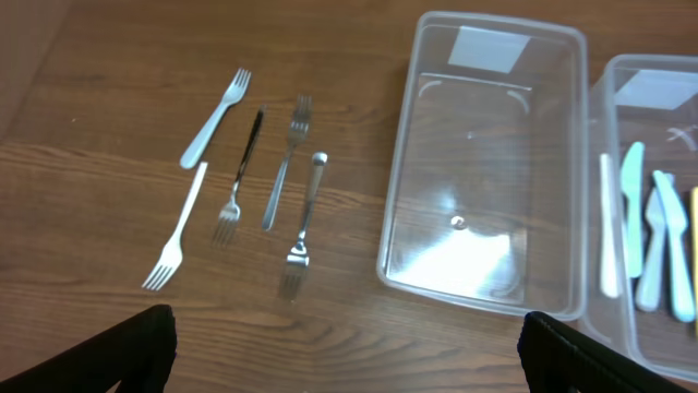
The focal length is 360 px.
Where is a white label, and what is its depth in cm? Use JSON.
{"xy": [488, 49], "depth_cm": 43.4}
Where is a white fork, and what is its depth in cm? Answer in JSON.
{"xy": [236, 91], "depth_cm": 49.2}
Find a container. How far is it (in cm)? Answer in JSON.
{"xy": [485, 250], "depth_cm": 41.7}
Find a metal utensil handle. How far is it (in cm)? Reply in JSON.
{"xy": [319, 157], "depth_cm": 45.9}
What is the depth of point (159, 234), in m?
0.435
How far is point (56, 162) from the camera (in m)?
0.471
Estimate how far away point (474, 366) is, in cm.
37.9
